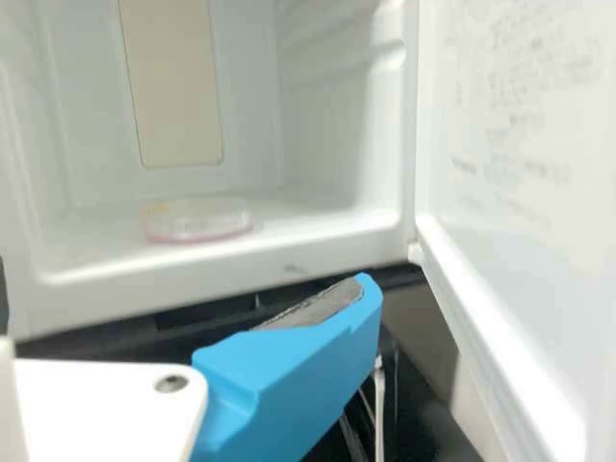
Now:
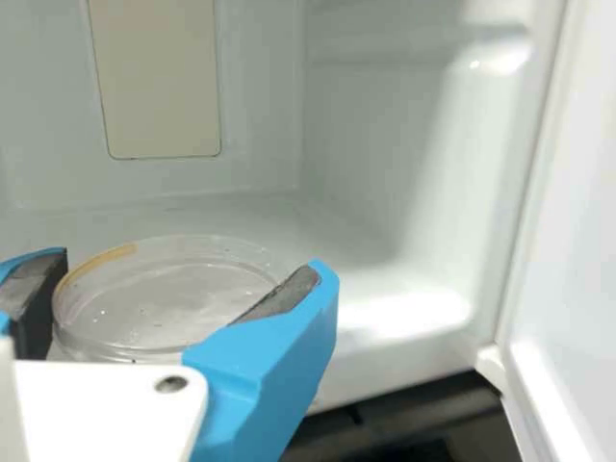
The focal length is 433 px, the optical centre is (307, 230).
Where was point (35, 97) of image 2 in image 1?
[90, 123]
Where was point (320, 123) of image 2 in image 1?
[294, 131]
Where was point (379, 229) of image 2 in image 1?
[341, 191]
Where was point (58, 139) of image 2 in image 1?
[106, 153]
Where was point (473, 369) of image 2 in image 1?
[406, 261]
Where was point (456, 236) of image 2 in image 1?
[384, 174]
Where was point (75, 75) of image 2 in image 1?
[119, 107]
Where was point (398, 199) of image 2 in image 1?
[350, 165]
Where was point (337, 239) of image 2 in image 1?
[313, 203]
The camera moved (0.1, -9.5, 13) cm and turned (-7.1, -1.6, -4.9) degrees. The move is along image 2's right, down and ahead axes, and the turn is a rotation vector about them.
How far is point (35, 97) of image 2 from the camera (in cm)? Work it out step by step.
In image 1: (90, 123)
Lens distortion: small
With the camera's turn undone = (90, 123) rotated by (7.1, 1.6, 4.9) degrees = (109, 47)
Parallax in x = 109 - 35 = 74 px
Pixels from centre = 109 - 307 = -198 px
Depth = (focal length * move right - pixels from centre * move ahead) / parallax = (433 * 0.1 - (-198) * 13) / 74 = (43.3 - (-2574)) / 74 = 2617.3 / 74 = 35.4 cm
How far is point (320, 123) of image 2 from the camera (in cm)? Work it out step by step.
In image 1: (294, 131)
Lens distortion: small
With the camera's turn undone = (294, 131) rotated by (7.1, 1.6, 4.9) degrees = (317, 72)
Parallax in y = 72 - 123 = -51 px
Pixels from centre = 72 - 230 = -158 px
Depth = (focal length * move down - pixels from centre * move ahead) / parallax = (433 * (-9.5) - (-158) * 13) / (-51) = (-4113.5 - (-2054)) / (-51) = -2059.5 / (-51) = 40.4 cm
